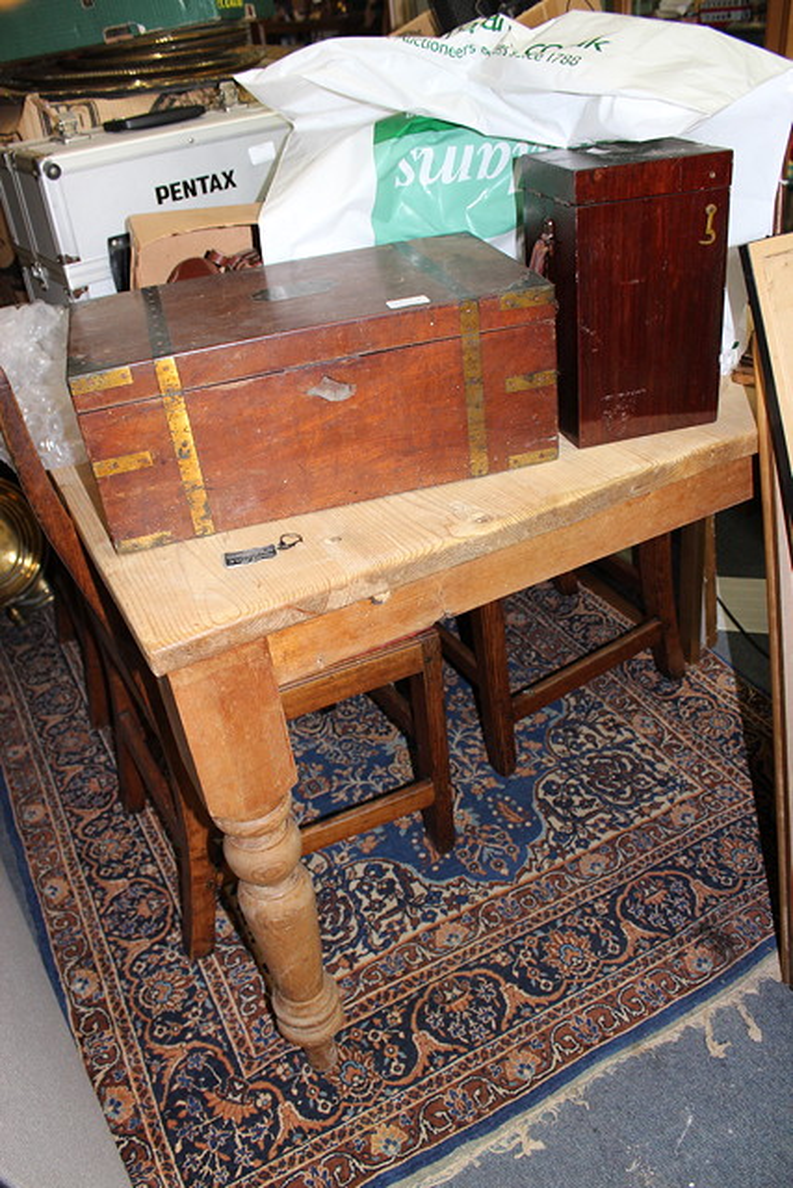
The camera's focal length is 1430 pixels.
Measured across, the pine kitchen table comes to 2.4 ft.
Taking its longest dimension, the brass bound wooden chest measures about 1.7 ft.
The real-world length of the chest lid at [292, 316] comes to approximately 1.7 ft.
